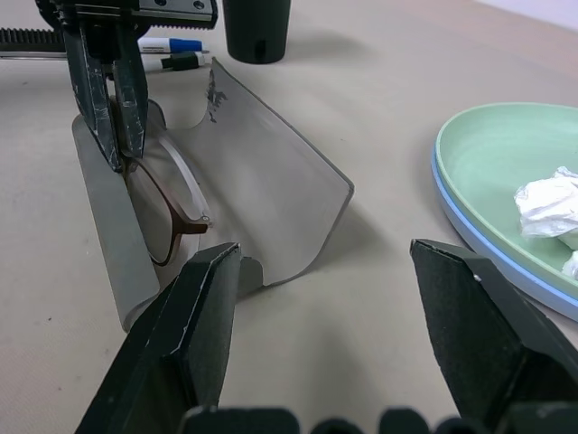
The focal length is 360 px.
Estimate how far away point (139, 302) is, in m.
0.12
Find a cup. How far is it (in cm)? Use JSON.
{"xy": [257, 27], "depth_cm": 27.9}
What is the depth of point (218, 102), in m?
0.20
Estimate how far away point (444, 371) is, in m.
0.08
